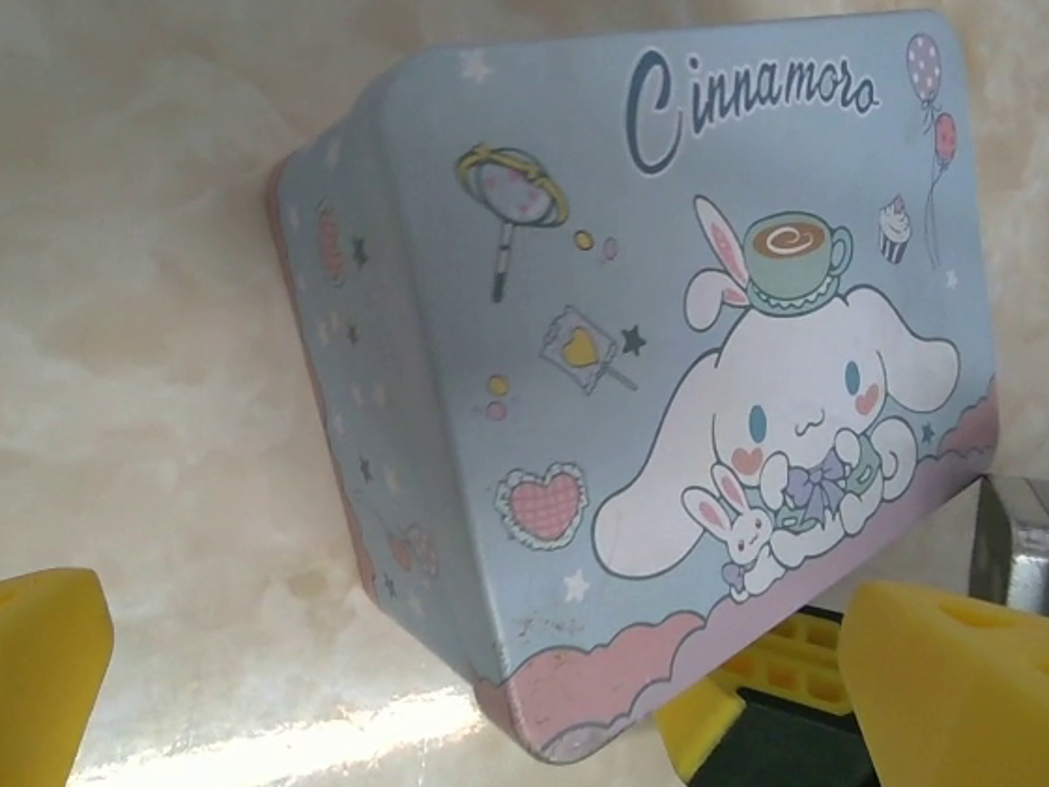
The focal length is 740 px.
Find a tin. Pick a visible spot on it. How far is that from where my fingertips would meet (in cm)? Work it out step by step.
Where the fingertips would meet: at (476, 612), depth ≈ 9.4 cm
Tin: at (502, 451), depth ≈ 12.5 cm
Ahead = object depth - fingertip depth = 12.5 - 9.4 = 3.1 cm
Right of the fingertips ≈ 0.5 cm
Down from the fingertips ≈ -1.6 cm
Distance = √(ahead² + right² + down²) = √(3.1² + 0.5² + (-1.6)²) = 3.5 cm
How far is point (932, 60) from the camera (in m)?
0.19
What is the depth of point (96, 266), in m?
0.16
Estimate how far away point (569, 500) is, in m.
0.13
